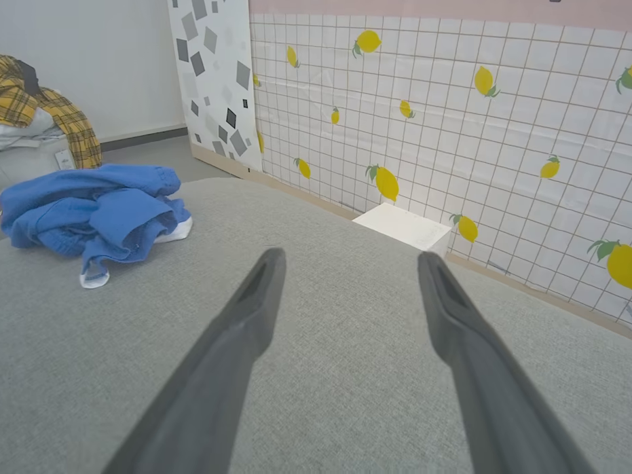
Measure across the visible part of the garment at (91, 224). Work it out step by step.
Actual size ≈ 17.2 cm
Edge pixels: (18, 248), (172, 199)
Size in the image = sqrt((172 - 18)^2 + (248 - 199)^2) = 162 px
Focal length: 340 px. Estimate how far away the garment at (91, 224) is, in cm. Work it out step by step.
Distance from the camera = focal length * actual size / size in the image = 340 * 17.2 / 162 = 36.1 cm
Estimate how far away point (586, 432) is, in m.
0.212
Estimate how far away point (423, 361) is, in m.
0.254
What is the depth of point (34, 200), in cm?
35.3
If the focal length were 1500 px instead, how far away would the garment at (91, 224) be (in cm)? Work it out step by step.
Distance from the camera = focal length * actual size / size in the image = 1500 * 17.2 / 162 = 159.3 cm
